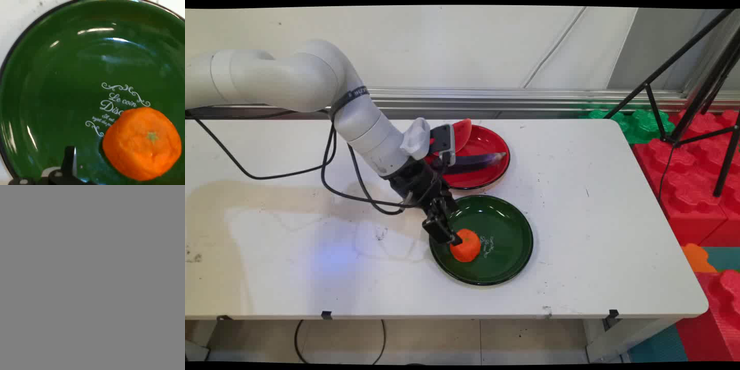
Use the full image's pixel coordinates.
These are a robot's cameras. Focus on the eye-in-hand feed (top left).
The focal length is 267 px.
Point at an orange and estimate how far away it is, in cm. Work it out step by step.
Location: (142, 143)
Opposite edges: (117, 119), (168, 170)
Size in the image = √((168 - 117)² + (170 - 119)²) = 72 px
True size ≈ 6.0 cm
Distance = focal length · true size / size in the image = 267 · 6.0 / 72 = 22.2 cm
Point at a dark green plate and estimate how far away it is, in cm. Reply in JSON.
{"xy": [53, 88], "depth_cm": 26.6}
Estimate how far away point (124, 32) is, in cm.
28.4
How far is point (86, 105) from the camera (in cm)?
26.7
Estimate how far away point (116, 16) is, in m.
0.278
